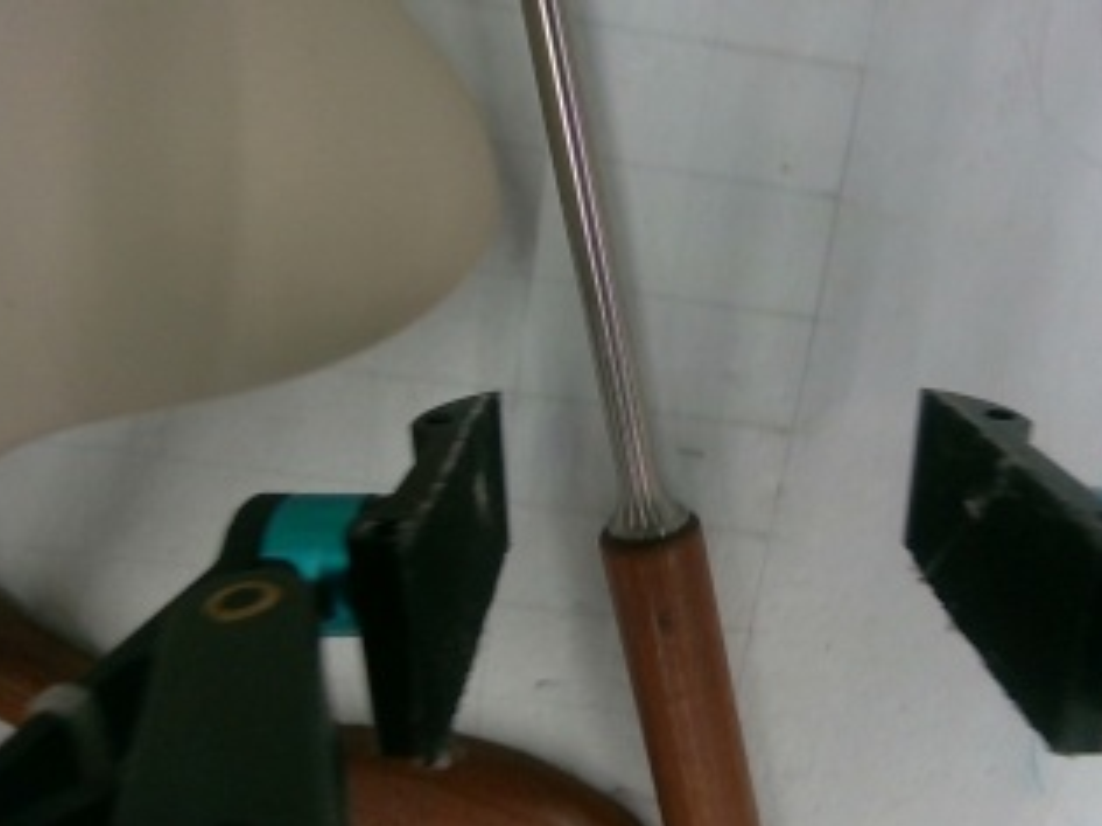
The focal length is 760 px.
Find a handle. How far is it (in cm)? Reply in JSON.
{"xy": [659, 568], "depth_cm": 12.0}
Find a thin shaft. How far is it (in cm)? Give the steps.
Pixel: (648, 516)
Endpoints: (572, 57), (651, 537)
Span in the image = sqrt((651 - 572)^2 + (537 - 57)^2) = 486 px
Physical span ≈ 7.6 cm
Depth = focal length * physical span / span in the image = 760 * 7.6 / 486 = 11.9 cm
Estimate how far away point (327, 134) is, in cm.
8.1
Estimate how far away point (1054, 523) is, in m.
0.07
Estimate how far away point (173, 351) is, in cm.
8.1
